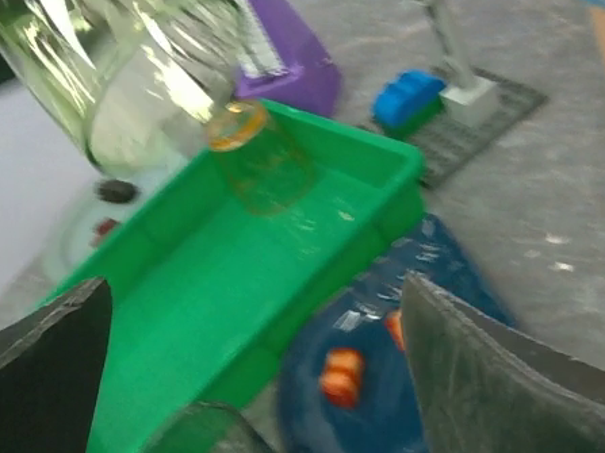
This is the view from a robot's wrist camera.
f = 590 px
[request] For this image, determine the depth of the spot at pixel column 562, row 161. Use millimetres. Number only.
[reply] 462
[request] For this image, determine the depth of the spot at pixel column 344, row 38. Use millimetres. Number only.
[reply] 754
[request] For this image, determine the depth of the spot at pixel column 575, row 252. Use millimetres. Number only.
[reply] 406
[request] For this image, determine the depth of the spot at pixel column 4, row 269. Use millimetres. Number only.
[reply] 801
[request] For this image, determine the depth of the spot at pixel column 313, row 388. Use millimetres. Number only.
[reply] 400
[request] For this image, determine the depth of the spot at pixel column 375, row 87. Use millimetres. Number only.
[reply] 647
